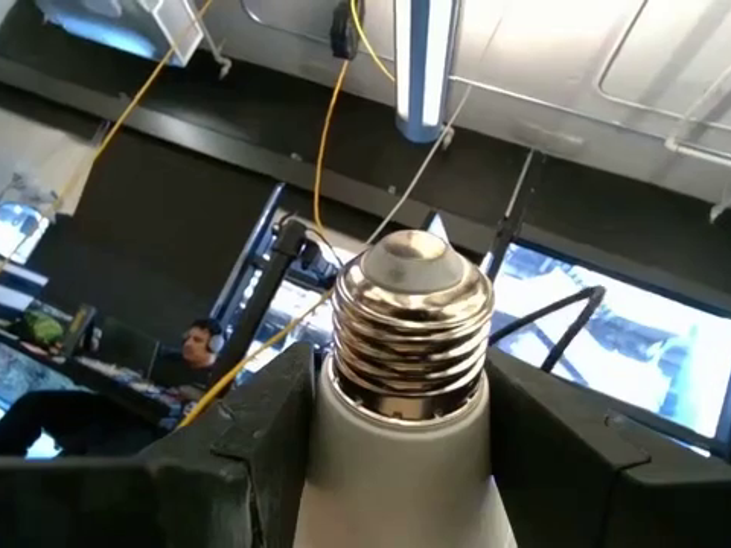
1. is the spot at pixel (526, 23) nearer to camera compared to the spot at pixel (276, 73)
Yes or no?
Yes
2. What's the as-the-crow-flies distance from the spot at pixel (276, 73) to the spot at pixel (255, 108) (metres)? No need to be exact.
Measured in 3D, the distance from the spot at pixel (276, 73) to the spot at pixel (255, 108) is 0.3 m.
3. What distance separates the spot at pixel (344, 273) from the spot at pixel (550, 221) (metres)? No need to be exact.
From the spot at pixel (344, 273) to the spot at pixel (550, 221) it is 3.4 m.
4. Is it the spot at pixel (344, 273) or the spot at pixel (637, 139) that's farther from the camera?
From the camera's viewpoint, the farther of the spot at pixel (344, 273) and the spot at pixel (637, 139) is the spot at pixel (637, 139).
